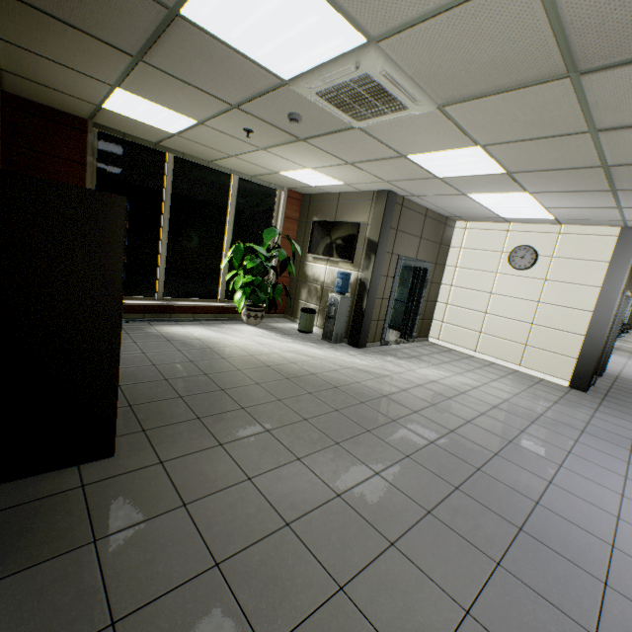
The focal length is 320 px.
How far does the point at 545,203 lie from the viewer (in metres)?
5.38

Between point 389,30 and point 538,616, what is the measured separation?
145 inches

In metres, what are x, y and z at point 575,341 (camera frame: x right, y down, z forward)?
(5.38, 0.52, 6.56)

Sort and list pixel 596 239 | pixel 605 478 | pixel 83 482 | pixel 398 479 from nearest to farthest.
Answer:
pixel 83 482 → pixel 398 479 → pixel 605 478 → pixel 596 239

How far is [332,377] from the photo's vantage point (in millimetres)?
4887

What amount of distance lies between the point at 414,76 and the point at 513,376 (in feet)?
20.6

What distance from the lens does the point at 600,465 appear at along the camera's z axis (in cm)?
360

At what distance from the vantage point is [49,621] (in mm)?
1406

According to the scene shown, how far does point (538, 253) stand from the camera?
7.02 meters

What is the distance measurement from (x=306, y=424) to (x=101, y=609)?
215 cm

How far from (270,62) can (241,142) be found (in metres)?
2.42

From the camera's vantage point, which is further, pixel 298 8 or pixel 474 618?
pixel 298 8

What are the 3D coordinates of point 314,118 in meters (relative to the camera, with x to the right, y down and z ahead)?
(-0.02, -2.25, 3.60)

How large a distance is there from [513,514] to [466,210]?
609 cm

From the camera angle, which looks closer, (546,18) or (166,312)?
(546,18)

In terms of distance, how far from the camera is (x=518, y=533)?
2383 millimetres

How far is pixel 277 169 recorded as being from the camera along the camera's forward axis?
6.12 meters

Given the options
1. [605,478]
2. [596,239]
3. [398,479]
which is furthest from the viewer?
[596,239]

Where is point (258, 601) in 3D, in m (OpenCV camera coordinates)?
(-0.30, 1.47, 1.63)

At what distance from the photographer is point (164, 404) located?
3.33 m

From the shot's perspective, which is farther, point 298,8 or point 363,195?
point 363,195

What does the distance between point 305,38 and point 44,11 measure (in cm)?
213

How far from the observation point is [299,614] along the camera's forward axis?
63.0 inches
